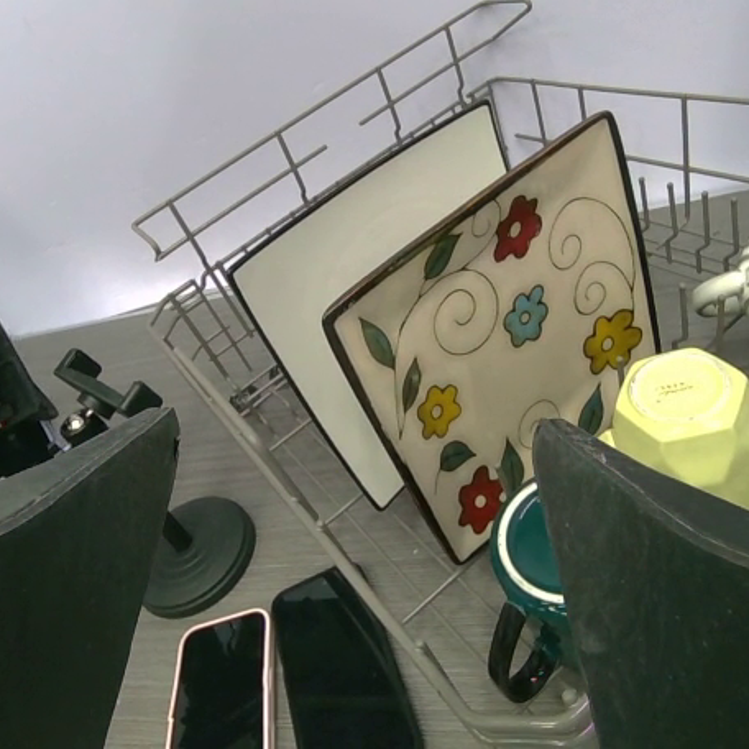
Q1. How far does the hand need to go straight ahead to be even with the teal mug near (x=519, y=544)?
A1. 2.0 inches

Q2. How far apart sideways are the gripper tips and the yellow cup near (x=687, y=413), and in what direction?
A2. right by 6.3 inches

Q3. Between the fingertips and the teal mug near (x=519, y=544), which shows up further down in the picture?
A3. the teal mug near (x=519, y=544)

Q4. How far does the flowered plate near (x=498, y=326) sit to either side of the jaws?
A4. right by 3.2 inches

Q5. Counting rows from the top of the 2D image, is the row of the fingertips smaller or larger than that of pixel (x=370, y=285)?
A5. larger

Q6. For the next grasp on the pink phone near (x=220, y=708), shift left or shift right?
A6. left

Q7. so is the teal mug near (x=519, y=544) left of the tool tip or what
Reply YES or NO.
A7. NO

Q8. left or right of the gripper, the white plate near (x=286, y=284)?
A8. left

